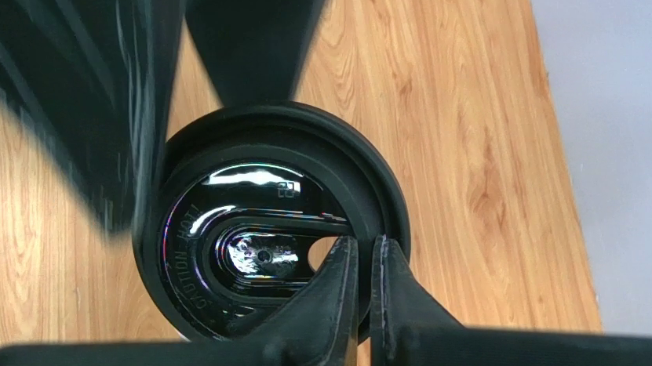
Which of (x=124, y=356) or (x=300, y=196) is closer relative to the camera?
(x=124, y=356)

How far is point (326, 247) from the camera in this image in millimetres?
148

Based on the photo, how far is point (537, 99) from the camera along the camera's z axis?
0.671 meters

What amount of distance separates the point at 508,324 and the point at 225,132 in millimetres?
509

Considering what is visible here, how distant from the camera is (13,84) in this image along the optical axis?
117 millimetres

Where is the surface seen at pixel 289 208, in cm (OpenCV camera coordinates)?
(-1.0, 0.8, 14.7)

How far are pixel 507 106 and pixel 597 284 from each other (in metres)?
0.259

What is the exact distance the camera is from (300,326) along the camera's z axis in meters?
0.083

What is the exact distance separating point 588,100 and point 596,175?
3.84 inches

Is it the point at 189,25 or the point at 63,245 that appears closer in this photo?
the point at 189,25

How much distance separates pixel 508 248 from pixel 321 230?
50.0 centimetres

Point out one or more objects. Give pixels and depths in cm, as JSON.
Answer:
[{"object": "black lid", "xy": [267, 229], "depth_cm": 15.0}]

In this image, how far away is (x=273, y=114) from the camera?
0.508 feet

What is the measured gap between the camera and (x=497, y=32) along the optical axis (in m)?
0.671

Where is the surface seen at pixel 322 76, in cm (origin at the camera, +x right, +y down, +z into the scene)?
(-0.2, -11.5, 54.9)

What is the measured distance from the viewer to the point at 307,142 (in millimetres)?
150

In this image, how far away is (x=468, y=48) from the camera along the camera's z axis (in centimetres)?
64.3

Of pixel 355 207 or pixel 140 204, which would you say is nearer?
pixel 140 204
